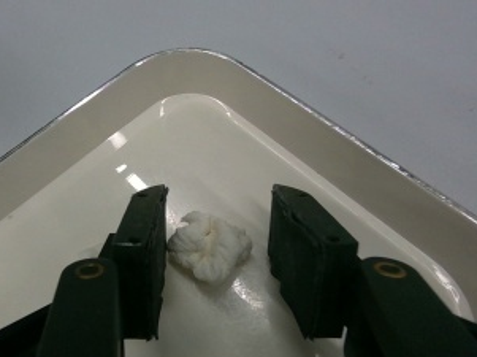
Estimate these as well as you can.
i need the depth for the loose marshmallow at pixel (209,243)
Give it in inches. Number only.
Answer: 4
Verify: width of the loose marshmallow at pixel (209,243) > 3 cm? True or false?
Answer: false
